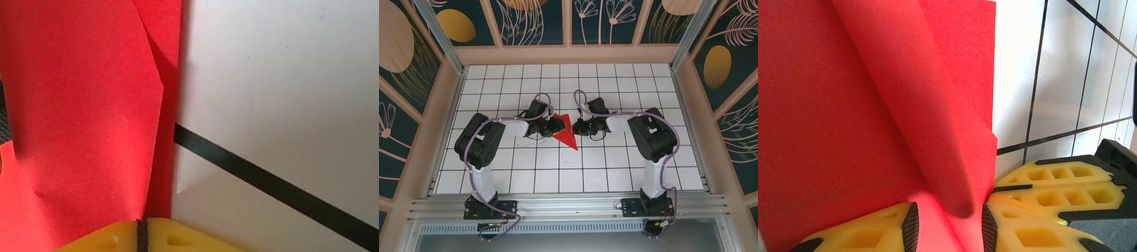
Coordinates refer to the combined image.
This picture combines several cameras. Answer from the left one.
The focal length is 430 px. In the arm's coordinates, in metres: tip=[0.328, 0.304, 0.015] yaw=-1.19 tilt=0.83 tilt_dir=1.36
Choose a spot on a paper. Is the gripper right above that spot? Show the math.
Paper: at (81, 39)
Going straight down, the gripper lands at: (153, 239)
Error right in the picture: about -0.014 m
Error up in the picture: about 0.045 m
Picture right, in the arm's axes = (cos(yaw), sin(yaw)) = (cos(-1.19), sin(-1.19)) = (0.372, -0.928)
Picture up, in the arm's axes = (-sin(yaw), cos(yaw)) = (0.928, 0.372)
Move = error right * picture right + error up * picture up = -0.014 * (0.372, -0.928) + 0.045 * (0.928, 0.372) = (0.037, 0.030) m
New position = tip + move = (0.328, 0.304) + (0.037, 0.030) = (0.365, 0.334) m
Length of the move = sqrt(0.037^2 + 0.030^2) = 0.048 m
Lined up (within 0.02 m)? 0.048 >= 0.02, so no
